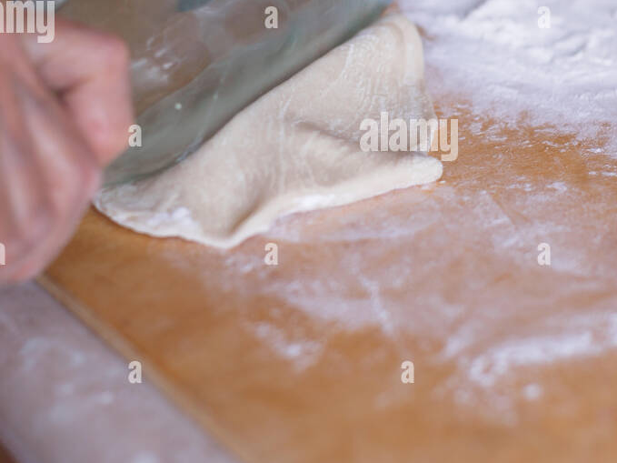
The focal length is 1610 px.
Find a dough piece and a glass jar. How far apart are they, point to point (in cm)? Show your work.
Dough piece: at (293, 148), depth ≈ 54.1 cm
Glass jar: at (224, 4), depth ≈ 54.0 cm
Offset across the image ≈ 5.4 cm
Depth offset = 54.1 − 54.0 = 0.1 cm
Distance = √(offset across the image² + depth offset²) = √(5.4² + 0.1²) = 5.4 cm
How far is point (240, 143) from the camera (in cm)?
54.1
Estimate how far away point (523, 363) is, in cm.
47.6
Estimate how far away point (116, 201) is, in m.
0.53
